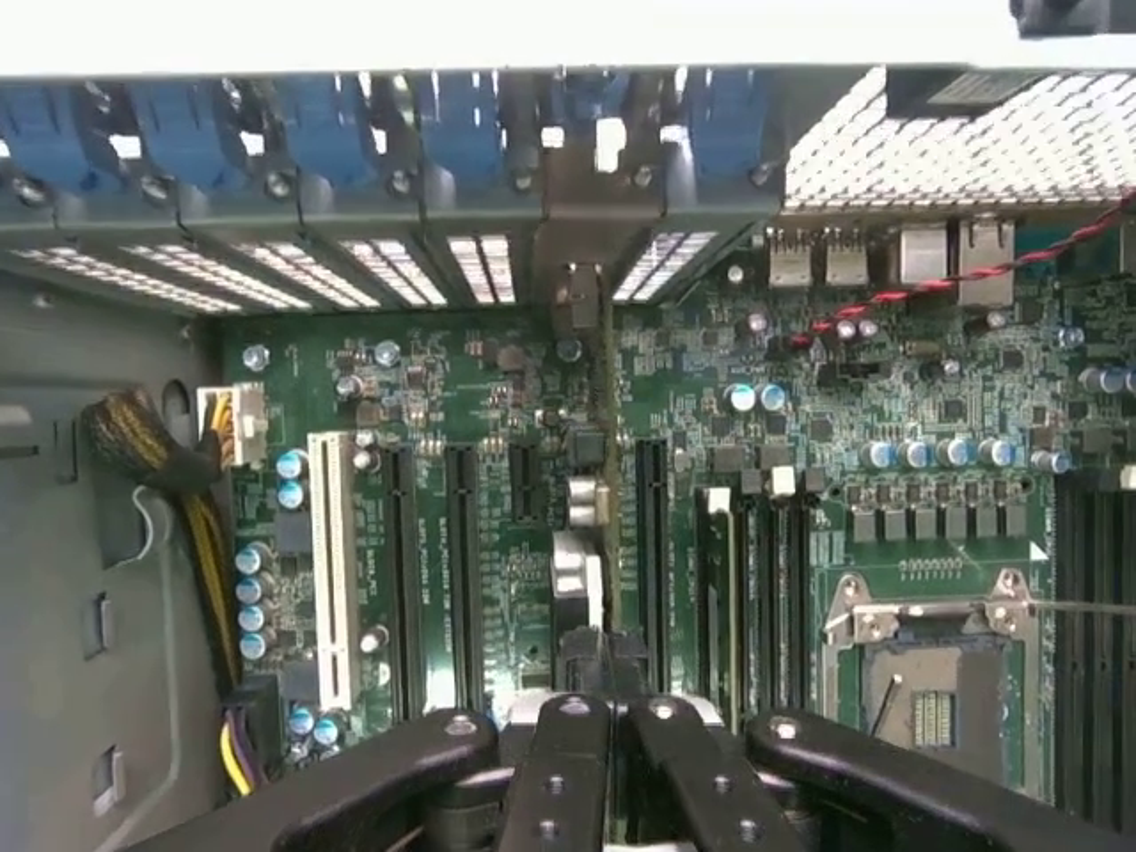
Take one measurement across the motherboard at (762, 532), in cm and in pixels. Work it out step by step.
True span ≈ 27.0 cm
Edge pixels: (237, 555), (1055, 520)
Span in the image = √((1055 − 237)² + (555 − 520)²) = 819 px
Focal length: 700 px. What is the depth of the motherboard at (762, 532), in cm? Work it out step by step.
Distance = focal length × true span / span in the image = 700 × 27.0 / 819 = 23.1 cm
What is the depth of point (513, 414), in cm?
22.7
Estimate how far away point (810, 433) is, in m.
0.231
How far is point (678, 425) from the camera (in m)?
0.229
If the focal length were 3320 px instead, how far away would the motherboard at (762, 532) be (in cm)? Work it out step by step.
Distance = focal length × true span / span in the image = 3320 × 27.0 / 819 = 109.5 cm
